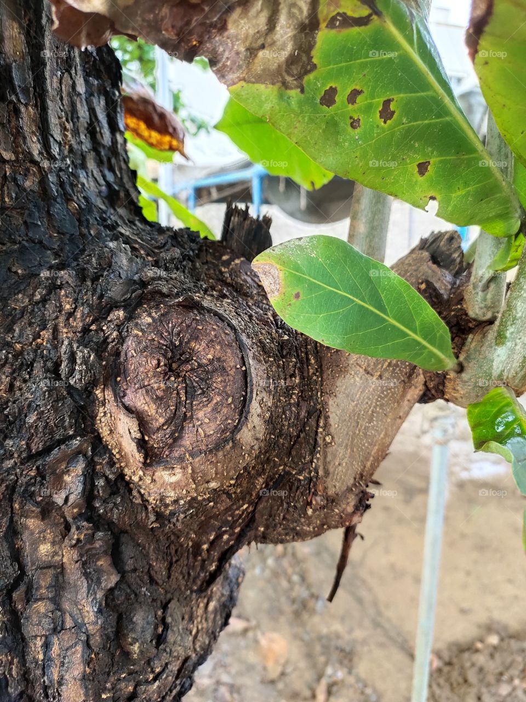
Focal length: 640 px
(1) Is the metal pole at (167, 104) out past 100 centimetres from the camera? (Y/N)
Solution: Y
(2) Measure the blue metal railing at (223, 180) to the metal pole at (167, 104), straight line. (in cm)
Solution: 141.5 centimetres
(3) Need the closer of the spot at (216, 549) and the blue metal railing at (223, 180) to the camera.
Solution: The spot at (216, 549)
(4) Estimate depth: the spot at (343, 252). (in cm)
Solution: 93.9 centimetres
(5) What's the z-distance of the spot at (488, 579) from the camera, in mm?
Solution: 3000 millimetres
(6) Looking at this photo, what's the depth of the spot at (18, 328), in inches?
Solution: 37.0 inches
